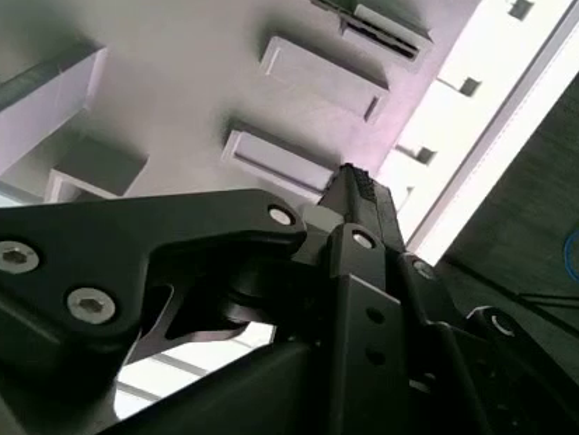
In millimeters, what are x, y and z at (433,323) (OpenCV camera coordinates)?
(28, 20, 105)

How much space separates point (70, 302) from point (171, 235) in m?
0.03

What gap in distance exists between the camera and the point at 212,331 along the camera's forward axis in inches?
4.41

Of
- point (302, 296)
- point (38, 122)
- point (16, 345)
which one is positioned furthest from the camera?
point (38, 122)

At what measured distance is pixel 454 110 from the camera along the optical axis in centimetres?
26.6

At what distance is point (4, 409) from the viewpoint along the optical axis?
71 millimetres

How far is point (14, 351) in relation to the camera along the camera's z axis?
0.238 ft

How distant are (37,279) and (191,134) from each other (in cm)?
20.8

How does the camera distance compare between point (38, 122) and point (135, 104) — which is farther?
point (135, 104)

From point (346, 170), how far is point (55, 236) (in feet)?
0.33

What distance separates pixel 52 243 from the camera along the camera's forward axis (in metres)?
0.08

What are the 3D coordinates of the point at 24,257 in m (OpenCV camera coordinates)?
(-0.037, 0.006, 0.079)

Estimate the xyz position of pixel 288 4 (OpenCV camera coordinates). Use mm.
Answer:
(0, -92, 244)

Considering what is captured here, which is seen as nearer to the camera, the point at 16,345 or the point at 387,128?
the point at 16,345

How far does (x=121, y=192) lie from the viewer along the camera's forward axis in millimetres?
256

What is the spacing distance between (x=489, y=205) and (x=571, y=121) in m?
0.23

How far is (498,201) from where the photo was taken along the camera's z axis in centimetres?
119.0

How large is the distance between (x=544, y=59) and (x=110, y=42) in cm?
19.9

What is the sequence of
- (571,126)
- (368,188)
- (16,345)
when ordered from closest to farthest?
(16,345)
(368,188)
(571,126)

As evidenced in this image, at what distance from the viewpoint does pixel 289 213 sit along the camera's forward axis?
0.405 ft

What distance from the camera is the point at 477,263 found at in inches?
50.22

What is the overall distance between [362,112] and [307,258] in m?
0.15

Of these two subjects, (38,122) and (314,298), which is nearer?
(314,298)
